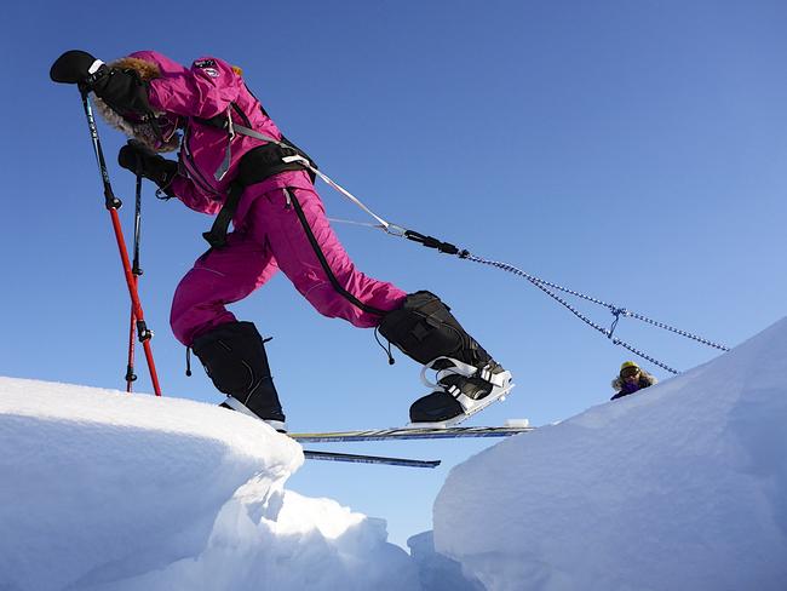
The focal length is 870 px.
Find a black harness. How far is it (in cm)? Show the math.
Position in the image: (251, 172)
Edges: (208, 242), (282, 136)
Size in pixels = sqrt((282 - 208)**2 + (242 - 136)**2) = 129 px
Physical size ~ 47.4 cm
Distance = focal length * physical size / size in pixels = 870 * 47.4 / 129 = 319.7 cm
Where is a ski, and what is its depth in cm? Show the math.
Position in the image: (414, 434)
Edges: (291, 436), (533, 429)
Size in pixels = sqrt((533 - 291)**2 + (436 - 429)**2) = 242 px
Physical size ~ 87.6 cm
Distance = focal length * physical size / size in pixels = 870 * 87.6 / 242 = 314.9 cm
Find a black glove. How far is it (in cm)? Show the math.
Position in the image: (104, 84)
Edges: (57, 58), (151, 109)
Size in pixels = sqrt((151 - 57)**2 + (109 - 58)**2) = 107 px
Physical size ~ 36.7 cm
Distance = focal length * physical size / size in pixels = 870 * 36.7 / 107 = 298.4 cm
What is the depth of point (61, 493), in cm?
175.9
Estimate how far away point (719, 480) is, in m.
1.874
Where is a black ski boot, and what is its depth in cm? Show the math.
Position in the image: (444, 359)
Edges: (405, 300), (478, 409)
Size in pixels = sqrt((478 - 405)**2 + (409 - 300)**2) = 131 px
Physical size ~ 47.2 cm
Distance = focal length * physical size / size in pixels = 870 * 47.2 / 131 = 313.5 cm
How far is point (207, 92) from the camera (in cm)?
305.9
